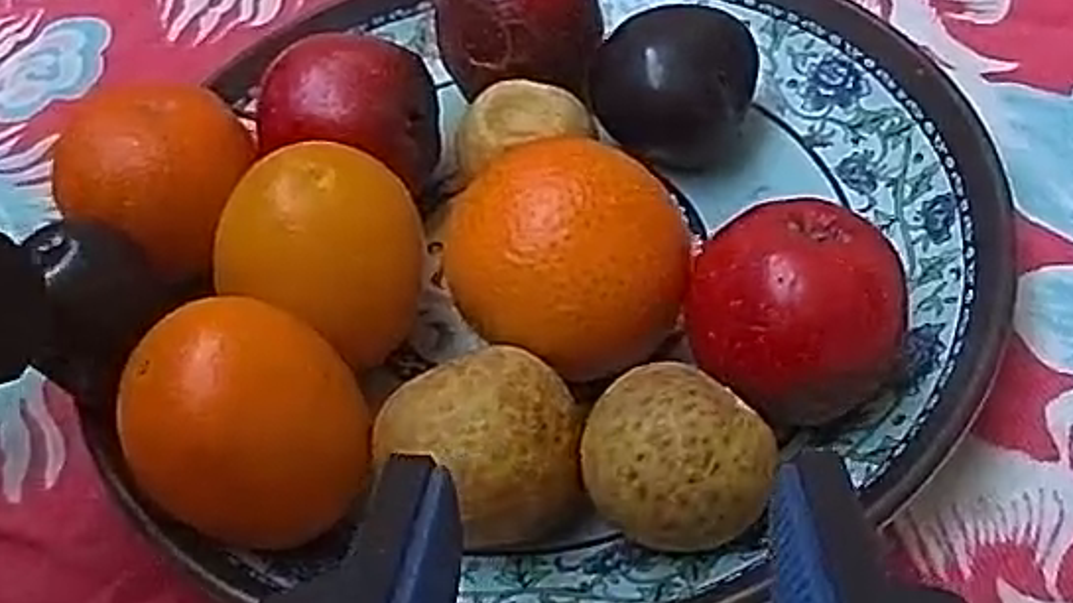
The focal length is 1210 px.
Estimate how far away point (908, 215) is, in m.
0.188
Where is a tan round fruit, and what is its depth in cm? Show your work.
Location: (678, 458)
Edges: (630, 534), (724, 387)
Apparent size = sqrt((724 - 630)^2 + (534 - 387)^2) = 174 px
Real size: about 2.2 cm
Depth = focal length * real size / apparent size = 1210 * 2.2 / 174 = 15.3 cm
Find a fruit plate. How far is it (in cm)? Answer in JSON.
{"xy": [853, 121], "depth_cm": 20.6}
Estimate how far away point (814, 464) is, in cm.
11.7
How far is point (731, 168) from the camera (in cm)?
20.5
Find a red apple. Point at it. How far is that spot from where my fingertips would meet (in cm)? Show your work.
Where the fingertips would meet: at (632, 512), depth: about 12.9 cm
Red apple: at (798, 288), depth: about 14.8 cm
Ahead = object depth - fingertip depth = 14.8 - 12.9 = 1.9 cm
Right of the fingertips: about 2.1 cm
Down from the fingertips: about -2.3 cm
Total distance = sqrt(ahead^2 + right^2 + down^2) = sqrt(1.9^2 + 2.1^2 + (-2.3)^2) = 3.6 cm
